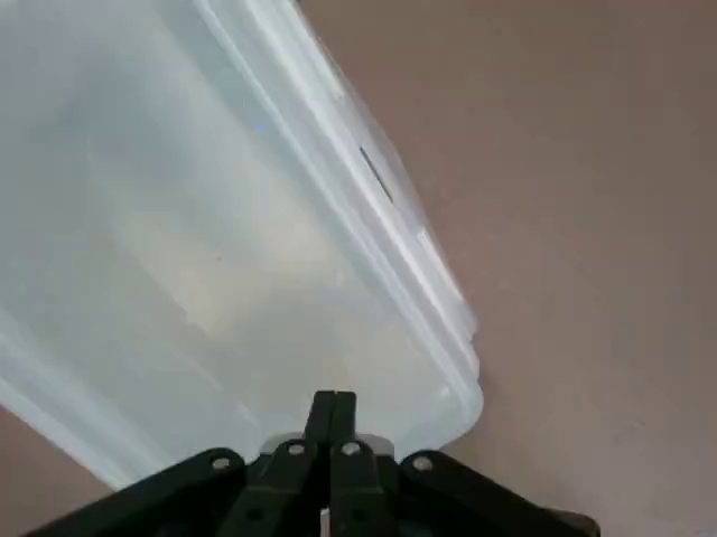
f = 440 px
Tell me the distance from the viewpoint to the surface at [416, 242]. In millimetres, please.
168

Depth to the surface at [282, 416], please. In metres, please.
0.310

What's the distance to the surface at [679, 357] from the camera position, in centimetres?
35.2

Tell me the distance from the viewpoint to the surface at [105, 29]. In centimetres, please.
21.5

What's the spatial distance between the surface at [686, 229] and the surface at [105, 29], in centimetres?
38.2

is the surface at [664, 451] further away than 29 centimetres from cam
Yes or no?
Yes

